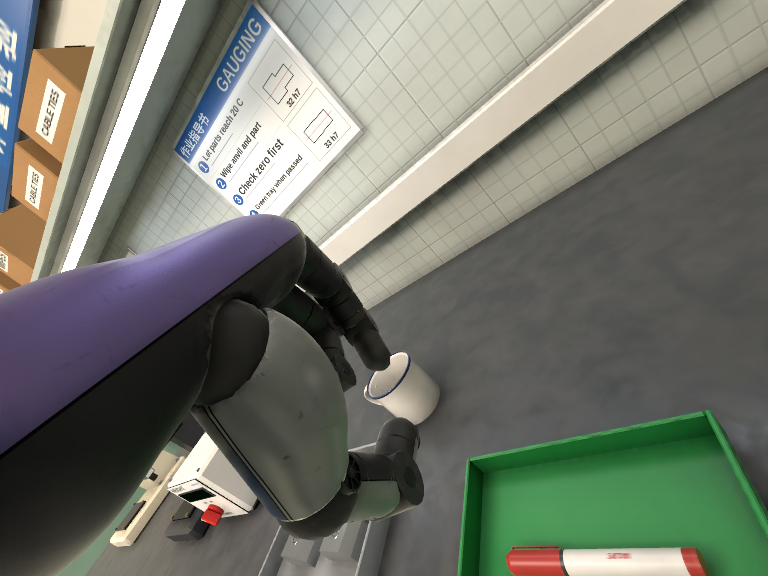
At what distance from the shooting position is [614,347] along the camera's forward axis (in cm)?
39.4

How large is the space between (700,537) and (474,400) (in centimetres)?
26.5

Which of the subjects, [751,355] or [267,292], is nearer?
[267,292]

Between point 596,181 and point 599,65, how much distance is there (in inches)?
7.63

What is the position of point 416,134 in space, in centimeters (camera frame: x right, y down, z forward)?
(6.8, -32.2, 74.7)

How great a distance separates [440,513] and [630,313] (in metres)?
0.315

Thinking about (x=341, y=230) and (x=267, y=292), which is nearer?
(x=267, y=292)

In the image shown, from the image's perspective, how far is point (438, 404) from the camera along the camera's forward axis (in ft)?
1.764

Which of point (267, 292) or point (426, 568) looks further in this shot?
point (426, 568)

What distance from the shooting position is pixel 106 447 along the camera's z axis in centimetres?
7.7

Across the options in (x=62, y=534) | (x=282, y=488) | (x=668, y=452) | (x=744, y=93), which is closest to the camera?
(x=62, y=534)

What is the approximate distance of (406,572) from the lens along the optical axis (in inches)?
14.94

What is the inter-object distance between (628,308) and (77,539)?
1.613 feet

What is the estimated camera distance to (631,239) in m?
0.496

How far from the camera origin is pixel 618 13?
1.734ft

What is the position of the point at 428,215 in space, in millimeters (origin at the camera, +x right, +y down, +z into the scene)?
(106, -173, 850)

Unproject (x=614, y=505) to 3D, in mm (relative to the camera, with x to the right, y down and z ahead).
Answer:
(186, 176, 287)

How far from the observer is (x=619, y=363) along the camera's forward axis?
1.235 feet

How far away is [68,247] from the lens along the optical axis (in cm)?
95.6

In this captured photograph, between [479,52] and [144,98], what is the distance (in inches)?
25.17

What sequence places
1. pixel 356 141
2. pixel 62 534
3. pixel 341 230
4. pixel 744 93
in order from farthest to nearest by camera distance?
pixel 341 230 → pixel 356 141 → pixel 744 93 → pixel 62 534

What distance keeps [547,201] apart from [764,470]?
1.979 feet

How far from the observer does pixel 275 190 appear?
0.912 metres
